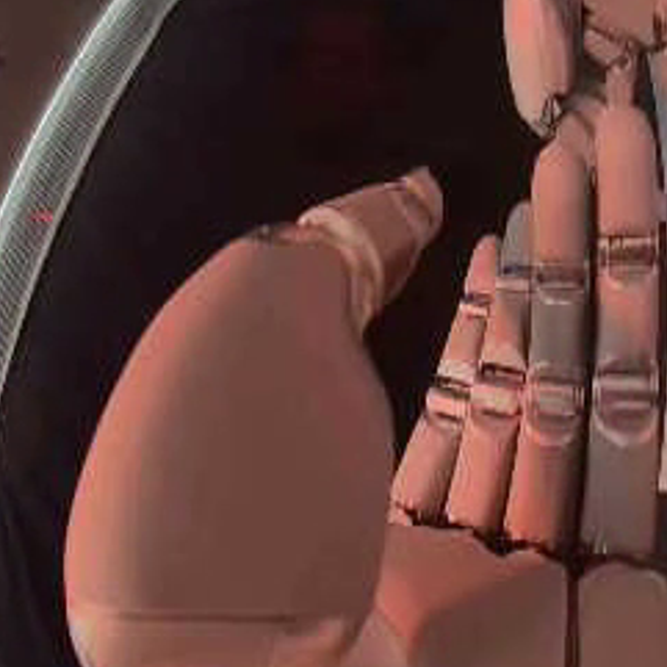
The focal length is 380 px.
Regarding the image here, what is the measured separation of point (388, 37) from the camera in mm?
860

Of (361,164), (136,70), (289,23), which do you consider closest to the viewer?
(361,164)

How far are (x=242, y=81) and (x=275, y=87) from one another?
0.153 meters

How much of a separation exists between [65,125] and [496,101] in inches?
60.32

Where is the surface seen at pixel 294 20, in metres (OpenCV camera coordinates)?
(-0.141, -0.801, 1.033)

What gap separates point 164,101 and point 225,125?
40.7cm

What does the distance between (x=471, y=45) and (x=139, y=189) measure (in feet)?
3.392

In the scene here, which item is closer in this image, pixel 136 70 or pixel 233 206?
pixel 233 206

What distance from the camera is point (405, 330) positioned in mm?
625

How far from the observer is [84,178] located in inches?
49.67

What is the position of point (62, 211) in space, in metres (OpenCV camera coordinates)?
(-1.048, -0.351, 1.196)

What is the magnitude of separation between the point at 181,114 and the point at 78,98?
582 millimetres

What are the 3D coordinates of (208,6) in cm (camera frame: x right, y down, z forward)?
(-56.0, -110.0, 131.0)

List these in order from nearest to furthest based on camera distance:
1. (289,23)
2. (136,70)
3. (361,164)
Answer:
(361,164), (289,23), (136,70)

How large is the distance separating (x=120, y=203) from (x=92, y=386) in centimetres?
49.0

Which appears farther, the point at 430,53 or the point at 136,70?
the point at 136,70

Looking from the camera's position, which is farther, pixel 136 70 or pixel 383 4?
pixel 136 70

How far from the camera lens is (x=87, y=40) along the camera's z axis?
125.4cm

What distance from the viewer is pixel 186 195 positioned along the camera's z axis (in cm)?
98.5

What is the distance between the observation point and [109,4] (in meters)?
1.319

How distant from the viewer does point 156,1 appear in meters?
1.466

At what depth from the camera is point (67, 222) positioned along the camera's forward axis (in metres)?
1.214

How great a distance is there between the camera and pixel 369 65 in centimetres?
85.8
